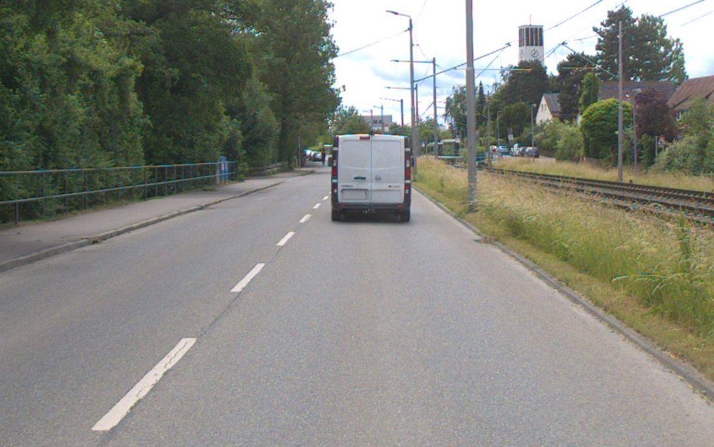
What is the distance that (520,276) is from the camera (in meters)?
13.7

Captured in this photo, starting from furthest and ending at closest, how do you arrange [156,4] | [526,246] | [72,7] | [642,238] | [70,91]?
[156,4] → [70,91] → [72,7] → [526,246] → [642,238]

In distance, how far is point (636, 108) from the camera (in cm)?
7852

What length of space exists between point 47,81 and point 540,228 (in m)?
14.1

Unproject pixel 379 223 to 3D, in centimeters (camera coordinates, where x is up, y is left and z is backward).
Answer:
(1, -53, -2405)

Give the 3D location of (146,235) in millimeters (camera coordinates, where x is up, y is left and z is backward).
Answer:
(-218, 4364, -22119)

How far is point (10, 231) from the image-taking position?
22.4 m

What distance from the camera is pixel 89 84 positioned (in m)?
29.8

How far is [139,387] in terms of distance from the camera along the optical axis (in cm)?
715

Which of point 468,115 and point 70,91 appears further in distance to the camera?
point 70,91

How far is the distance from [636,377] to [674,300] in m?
2.78

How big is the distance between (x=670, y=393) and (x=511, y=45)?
52345mm

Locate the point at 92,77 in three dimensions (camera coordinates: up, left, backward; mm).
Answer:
(4035, 7679, -30709)

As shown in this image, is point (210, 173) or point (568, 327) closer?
point (568, 327)

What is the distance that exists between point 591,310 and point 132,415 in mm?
5706

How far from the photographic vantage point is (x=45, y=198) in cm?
2544

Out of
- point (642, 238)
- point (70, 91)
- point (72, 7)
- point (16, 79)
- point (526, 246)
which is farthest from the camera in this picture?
point (70, 91)

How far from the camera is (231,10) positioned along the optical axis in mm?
47414

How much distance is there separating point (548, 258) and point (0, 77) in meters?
15.8

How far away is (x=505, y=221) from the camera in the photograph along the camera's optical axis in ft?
63.4

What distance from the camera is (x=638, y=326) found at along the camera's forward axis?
9415 mm

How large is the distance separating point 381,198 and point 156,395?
16.4 metres

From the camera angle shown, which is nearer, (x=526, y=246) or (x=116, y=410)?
(x=116, y=410)
